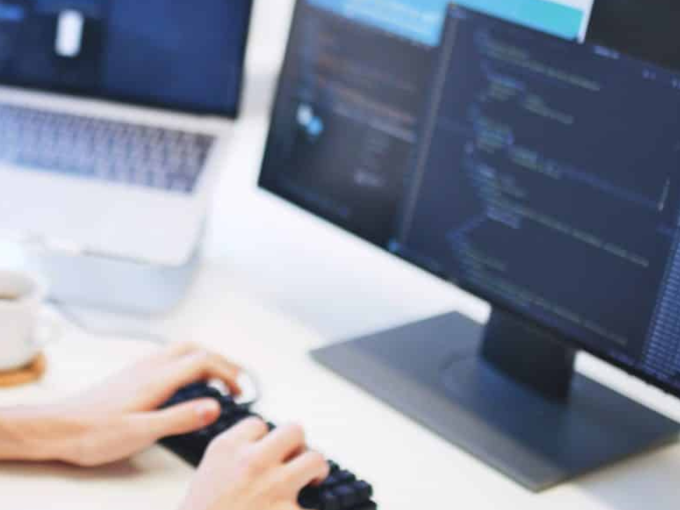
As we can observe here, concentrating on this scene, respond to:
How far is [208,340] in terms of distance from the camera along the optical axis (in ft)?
5.45

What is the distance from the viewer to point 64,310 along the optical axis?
1.69m

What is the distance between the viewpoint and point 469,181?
153cm

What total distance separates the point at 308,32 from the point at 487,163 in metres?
0.28

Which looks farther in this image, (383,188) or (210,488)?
(383,188)

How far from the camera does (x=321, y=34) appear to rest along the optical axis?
1657mm

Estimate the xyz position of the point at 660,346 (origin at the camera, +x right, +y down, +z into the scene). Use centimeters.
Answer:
(28, 8, 141)

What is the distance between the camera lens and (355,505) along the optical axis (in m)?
1.37

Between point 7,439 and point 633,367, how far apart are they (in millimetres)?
564

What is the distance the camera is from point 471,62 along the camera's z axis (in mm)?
1517

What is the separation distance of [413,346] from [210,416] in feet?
1.05

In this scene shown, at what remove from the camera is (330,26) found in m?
1.65

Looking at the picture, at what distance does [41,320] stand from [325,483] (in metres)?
0.44

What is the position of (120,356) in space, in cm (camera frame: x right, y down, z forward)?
(-23, 11, 160)

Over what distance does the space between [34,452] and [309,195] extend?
1.54 ft

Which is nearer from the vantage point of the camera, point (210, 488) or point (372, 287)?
point (210, 488)

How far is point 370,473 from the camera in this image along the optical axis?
4.74ft

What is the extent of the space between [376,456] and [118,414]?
249mm

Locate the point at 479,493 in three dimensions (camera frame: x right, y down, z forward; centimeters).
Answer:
(12, 21, 144)

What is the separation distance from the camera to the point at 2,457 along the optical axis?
4.49 feet

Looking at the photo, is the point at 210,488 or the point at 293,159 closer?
the point at 210,488
